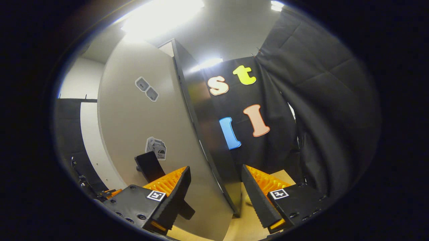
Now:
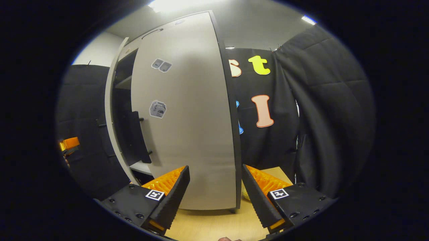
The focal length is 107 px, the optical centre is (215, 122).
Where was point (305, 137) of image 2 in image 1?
[305, 136]
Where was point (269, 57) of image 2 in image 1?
[253, 64]
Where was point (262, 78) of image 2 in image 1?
[249, 88]
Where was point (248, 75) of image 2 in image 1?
[235, 89]
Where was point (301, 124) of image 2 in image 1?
[298, 124]
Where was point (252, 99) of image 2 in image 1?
[244, 111]
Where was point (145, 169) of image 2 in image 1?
hidden
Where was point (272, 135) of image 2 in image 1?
[271, 141]
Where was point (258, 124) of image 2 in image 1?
[254, 134]
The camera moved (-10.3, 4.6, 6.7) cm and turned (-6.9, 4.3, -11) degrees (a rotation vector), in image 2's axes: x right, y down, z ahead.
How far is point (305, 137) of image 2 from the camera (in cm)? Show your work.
In image 1: (305, 136)
Lens distortion: too large to triangulate
Depth ≈ 70.0 cm
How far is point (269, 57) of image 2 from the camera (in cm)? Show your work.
In image 1: (253, 64)
Lens distortion: too large to triangulate
Depth ≈ 87.6 cm
